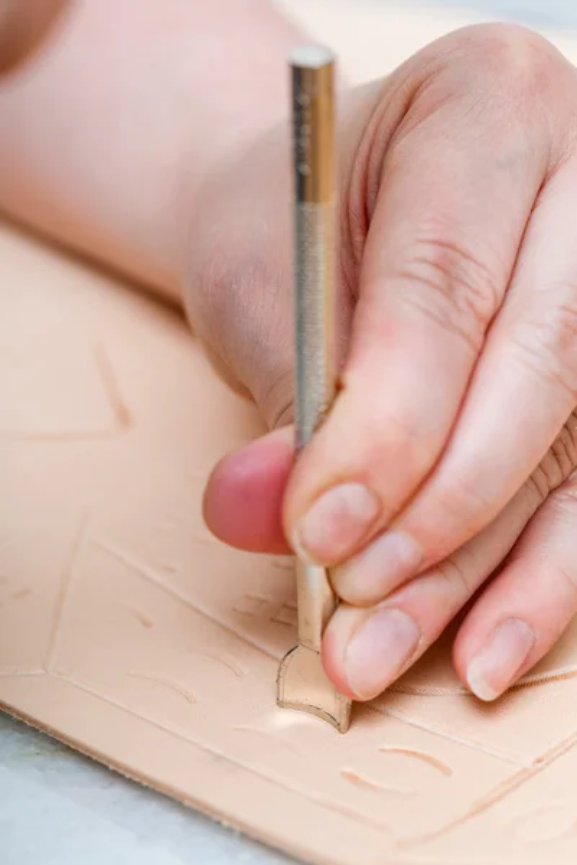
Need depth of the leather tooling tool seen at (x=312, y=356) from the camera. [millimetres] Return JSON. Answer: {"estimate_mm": 269}
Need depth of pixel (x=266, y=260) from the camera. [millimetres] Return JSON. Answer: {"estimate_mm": 343}
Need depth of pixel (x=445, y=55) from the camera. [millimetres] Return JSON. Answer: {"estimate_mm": 324}
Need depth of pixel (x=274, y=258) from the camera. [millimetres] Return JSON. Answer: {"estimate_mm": 341}
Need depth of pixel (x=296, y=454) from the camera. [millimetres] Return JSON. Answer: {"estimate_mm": 285}
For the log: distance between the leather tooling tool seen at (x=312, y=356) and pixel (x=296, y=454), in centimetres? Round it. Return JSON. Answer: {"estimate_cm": 2}
